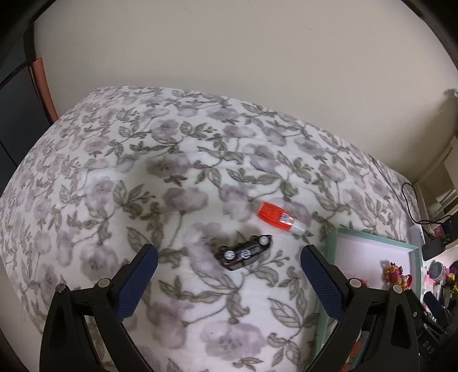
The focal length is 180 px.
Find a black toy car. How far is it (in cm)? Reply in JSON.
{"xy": [245, 253], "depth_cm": 19.2}
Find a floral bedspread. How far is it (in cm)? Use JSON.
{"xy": [142, 186], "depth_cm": 25.7}
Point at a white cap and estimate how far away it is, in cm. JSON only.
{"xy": [298, 227], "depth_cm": 22.9}
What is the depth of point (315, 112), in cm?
38.8
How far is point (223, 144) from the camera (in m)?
0.321
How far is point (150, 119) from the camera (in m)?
0.352
